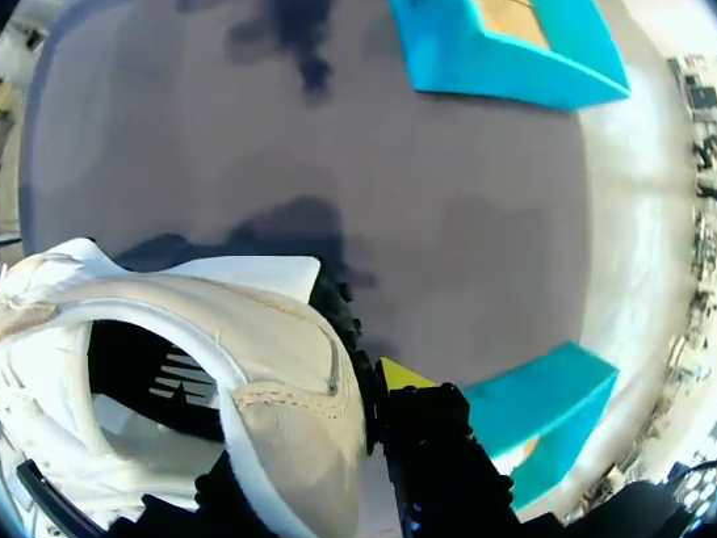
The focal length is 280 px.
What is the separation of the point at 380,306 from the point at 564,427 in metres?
0.52

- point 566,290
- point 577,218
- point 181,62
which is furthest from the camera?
point 566,290

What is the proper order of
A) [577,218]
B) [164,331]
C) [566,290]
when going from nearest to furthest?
1. [164,331]
2. [577,218]
3. [566,290]

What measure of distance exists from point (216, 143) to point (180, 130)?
0.05 metres

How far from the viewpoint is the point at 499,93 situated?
260mm

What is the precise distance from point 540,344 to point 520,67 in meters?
0.41

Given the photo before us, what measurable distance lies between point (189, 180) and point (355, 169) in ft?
0.58

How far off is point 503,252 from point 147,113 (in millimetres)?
475

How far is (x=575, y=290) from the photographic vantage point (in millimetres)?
381

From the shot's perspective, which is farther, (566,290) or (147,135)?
(566,290)

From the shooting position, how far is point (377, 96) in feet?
0.84

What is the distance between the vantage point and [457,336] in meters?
0.34

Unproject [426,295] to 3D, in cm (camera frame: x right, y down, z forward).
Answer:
(8.0, 3.2, 32.0)

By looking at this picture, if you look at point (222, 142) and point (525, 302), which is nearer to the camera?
point (222, 142)

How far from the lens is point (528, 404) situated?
29.9 cm

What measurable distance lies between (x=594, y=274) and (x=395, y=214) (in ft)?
1.41

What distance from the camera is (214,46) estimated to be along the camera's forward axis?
8.09 inches

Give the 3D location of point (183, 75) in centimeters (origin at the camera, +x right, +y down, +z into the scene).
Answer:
(-19.9, -21.7, 20.7)

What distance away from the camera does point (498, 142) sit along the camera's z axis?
11.51 inches

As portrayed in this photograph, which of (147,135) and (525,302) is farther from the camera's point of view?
(525,302)

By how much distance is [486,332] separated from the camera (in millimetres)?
353

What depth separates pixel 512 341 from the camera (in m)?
0.37

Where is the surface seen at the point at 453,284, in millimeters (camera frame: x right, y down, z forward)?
(116, 19, 324)
